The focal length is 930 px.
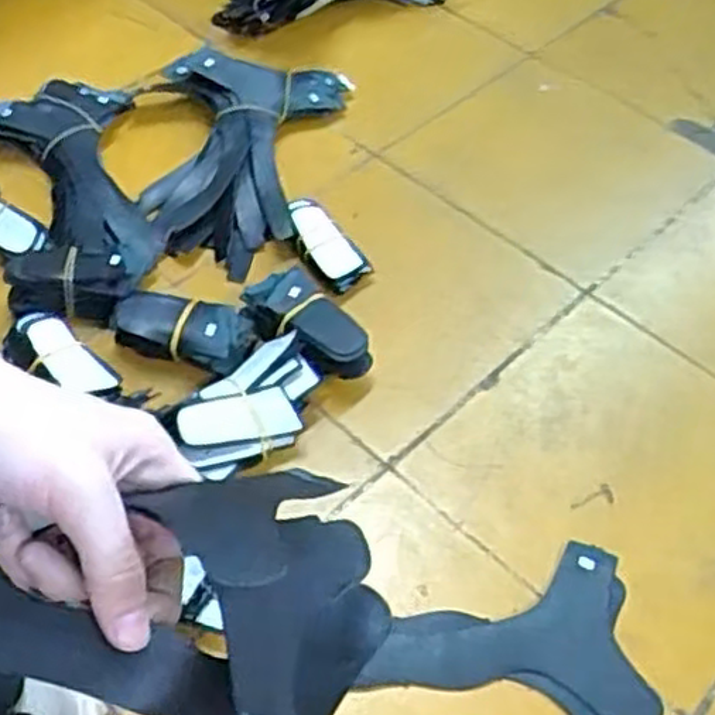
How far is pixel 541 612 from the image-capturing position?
50.2 cm

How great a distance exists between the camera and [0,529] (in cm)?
32.0

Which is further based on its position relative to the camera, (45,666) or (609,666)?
(609,666)

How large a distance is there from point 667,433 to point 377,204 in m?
0.257

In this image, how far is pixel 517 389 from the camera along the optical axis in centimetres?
58.6

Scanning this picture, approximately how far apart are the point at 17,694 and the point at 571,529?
0.987 feet

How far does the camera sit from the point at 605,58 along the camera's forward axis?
0.751m

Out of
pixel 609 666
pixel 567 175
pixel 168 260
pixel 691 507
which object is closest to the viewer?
pixel 609 666

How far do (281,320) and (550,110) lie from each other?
31.0 cm

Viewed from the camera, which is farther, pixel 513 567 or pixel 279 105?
pixel 279 105

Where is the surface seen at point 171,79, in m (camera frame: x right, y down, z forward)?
(-0.144, -0.215, 0.704)

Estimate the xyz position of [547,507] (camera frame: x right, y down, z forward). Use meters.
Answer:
(0.108, 0.085, 0.538)

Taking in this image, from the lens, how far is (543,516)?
53.5 cm

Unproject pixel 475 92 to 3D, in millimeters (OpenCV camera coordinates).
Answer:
(97, -219, 763)

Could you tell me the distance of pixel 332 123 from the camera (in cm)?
71.9

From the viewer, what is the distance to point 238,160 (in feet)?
2.179

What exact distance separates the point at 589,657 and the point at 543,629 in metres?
0.026

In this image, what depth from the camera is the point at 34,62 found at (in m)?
0.851

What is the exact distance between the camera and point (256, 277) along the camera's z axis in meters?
0.636

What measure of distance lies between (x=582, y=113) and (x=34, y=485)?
1.862ft

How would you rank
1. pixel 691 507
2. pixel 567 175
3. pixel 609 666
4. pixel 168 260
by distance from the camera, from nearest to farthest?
pixel 609 666
pixel 691 507
pixel 168 260
pixel 567 175

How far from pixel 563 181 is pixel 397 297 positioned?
17.1cm
